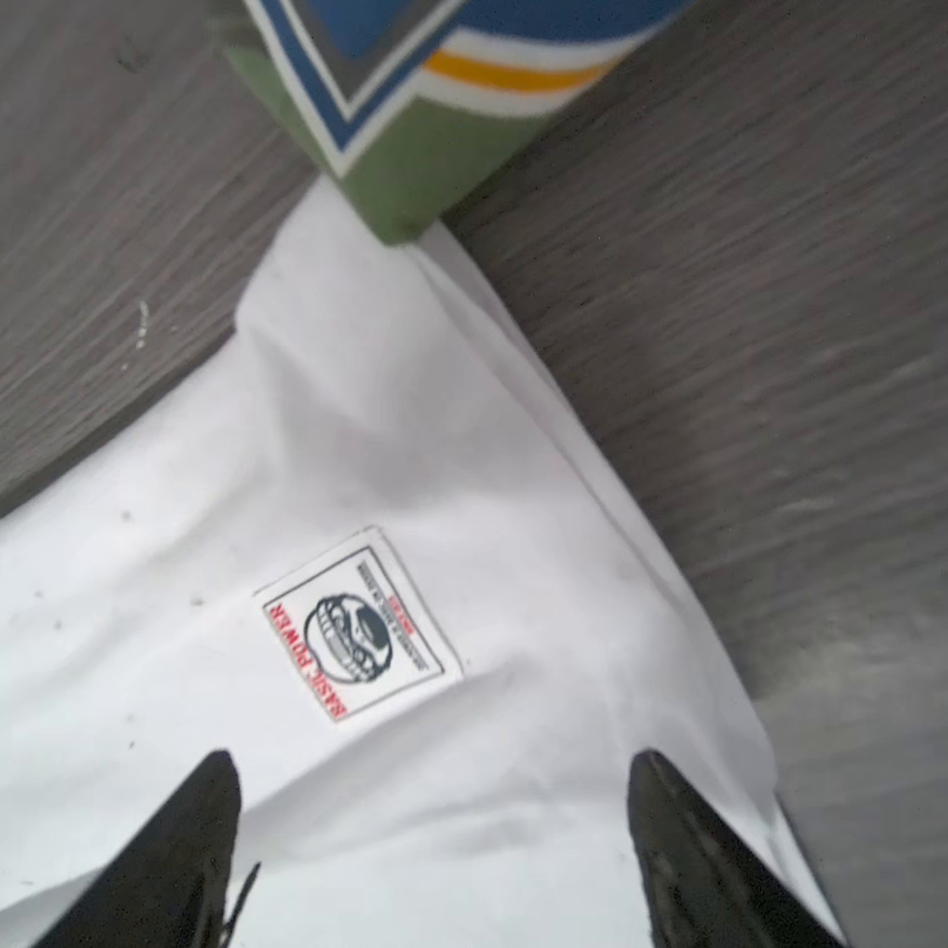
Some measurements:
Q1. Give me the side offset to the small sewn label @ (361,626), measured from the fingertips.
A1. Approximately 2.4cm left.

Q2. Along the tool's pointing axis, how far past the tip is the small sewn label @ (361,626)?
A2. About 4.4cm along the axis.

